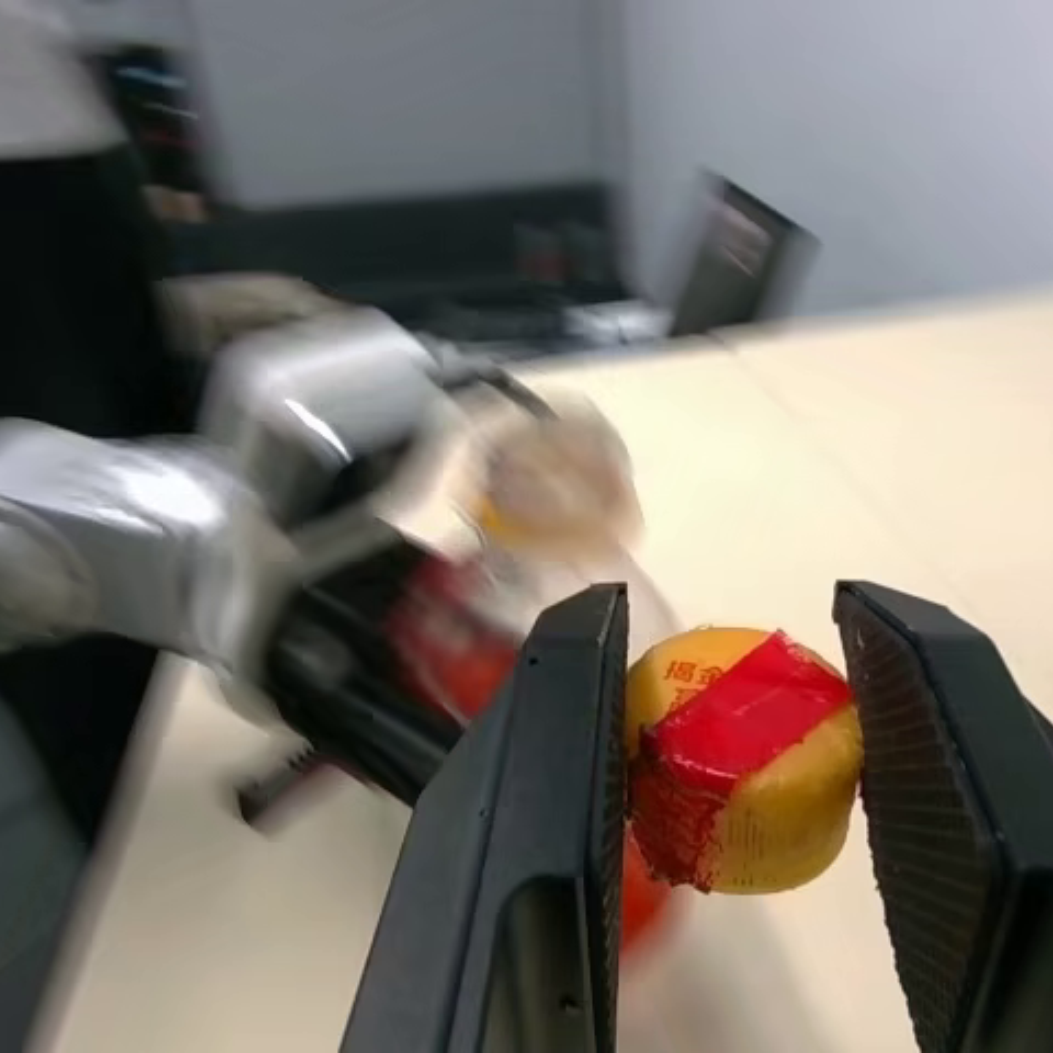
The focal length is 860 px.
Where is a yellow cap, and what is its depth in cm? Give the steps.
Position in the image: (742, 757)
Endpoints: (745, 628), (745, 893)
Size in pixels = 893 − 628 = 265 px
Real size ≈ 2.8 cm
Depth = focal length × real size / size in pixels = 860 × 2.8 / 265 = 9.1 cm
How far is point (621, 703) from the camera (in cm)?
8.4
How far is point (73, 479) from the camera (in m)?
0.246
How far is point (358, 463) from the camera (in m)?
0.190
